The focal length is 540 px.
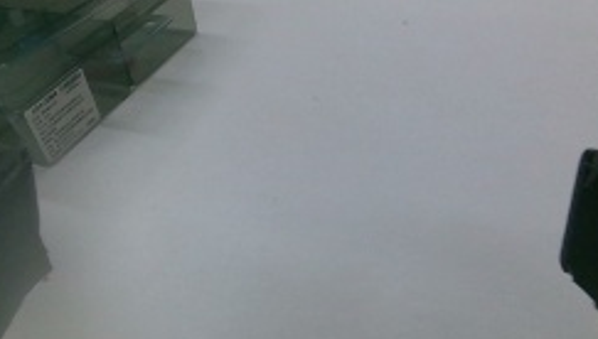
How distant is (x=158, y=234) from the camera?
19.2 cm

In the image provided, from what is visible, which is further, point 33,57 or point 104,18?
point 104,18

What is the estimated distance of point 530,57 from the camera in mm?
247

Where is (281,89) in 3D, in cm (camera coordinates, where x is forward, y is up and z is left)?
(25.2, 3.8, 0.9)

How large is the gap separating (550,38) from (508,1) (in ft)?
0.137

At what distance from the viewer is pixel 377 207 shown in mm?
191

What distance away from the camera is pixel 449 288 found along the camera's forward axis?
16.6 centimetres

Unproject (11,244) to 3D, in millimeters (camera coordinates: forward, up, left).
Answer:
(82, -12, 46)

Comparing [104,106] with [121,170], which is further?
[104,106]

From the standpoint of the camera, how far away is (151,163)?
22.2 centimetres

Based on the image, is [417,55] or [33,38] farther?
[417,55]

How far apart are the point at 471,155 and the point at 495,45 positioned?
0.080 metres

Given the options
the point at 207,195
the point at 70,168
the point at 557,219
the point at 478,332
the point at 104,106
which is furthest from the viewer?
the point at 104,106

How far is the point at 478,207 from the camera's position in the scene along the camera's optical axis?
18.7 cm

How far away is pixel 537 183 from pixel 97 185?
0.546ft

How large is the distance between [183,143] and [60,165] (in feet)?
0.183

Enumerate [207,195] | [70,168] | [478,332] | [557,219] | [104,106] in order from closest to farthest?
[478,332] < [557,219] < [207,195] < [70,168] < [104,106]

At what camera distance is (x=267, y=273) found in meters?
0.175

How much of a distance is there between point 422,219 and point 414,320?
3.8 centimetres

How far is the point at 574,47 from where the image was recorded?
0.248m

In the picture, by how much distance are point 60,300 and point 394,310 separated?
108 mm

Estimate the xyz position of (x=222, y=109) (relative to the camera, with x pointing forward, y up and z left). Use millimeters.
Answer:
(246, 28, 36)

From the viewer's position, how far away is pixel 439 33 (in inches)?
10.72
